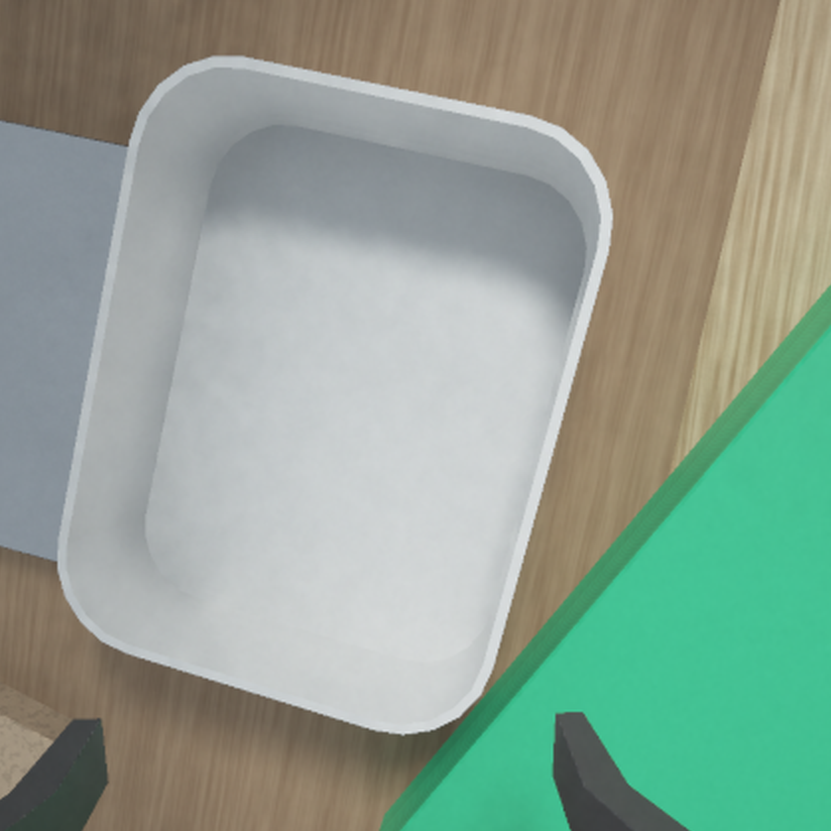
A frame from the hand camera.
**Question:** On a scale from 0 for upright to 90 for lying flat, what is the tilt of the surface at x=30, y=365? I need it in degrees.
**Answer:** 90 deg.

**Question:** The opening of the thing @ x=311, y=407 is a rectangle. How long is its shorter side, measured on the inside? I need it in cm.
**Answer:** 10.8 centimetres.

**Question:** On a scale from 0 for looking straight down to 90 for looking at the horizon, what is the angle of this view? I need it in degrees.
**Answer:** 8 deg.

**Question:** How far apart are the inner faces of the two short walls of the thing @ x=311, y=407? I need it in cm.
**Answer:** 14.0 centimetres.

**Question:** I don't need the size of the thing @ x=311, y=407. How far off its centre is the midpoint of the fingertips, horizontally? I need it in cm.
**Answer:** 5.9 centimetres.

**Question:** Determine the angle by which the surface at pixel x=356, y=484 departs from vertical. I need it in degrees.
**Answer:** 90 deg.

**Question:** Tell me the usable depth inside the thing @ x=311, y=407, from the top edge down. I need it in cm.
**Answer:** 4.3 centimetres.

